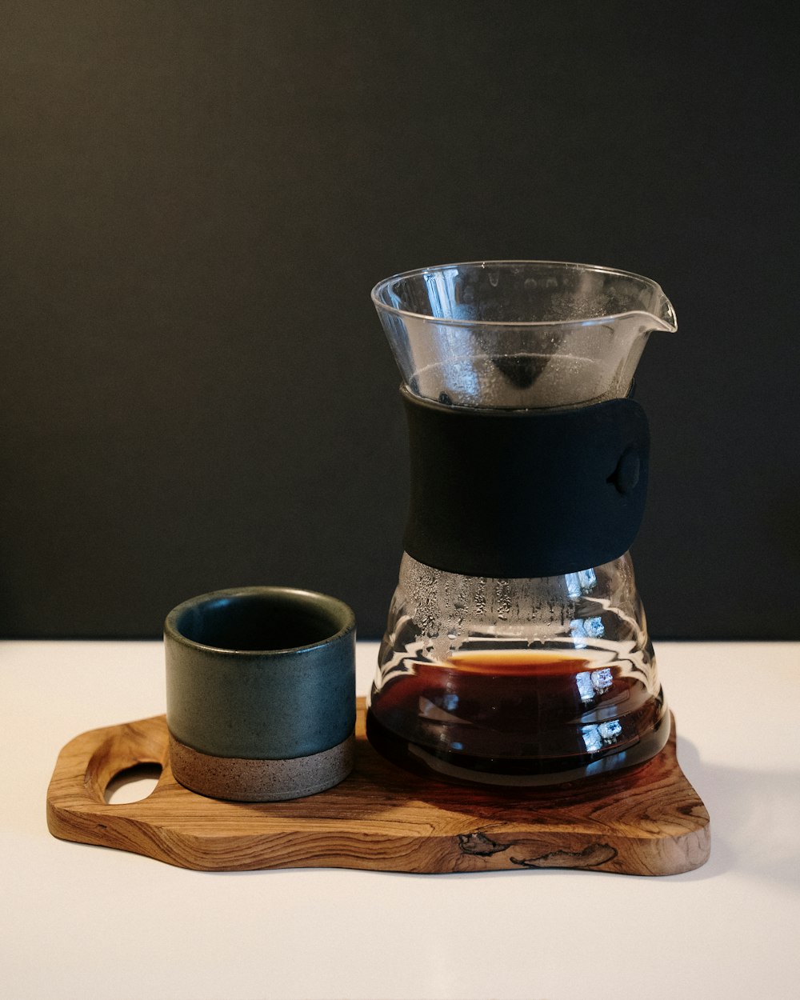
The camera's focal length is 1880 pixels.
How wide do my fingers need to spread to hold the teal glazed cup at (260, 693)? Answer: Roughly 8.0 cm
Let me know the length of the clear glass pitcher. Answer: Roughly 22.6 cm
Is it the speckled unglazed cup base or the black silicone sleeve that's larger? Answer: The black silicone sleeve
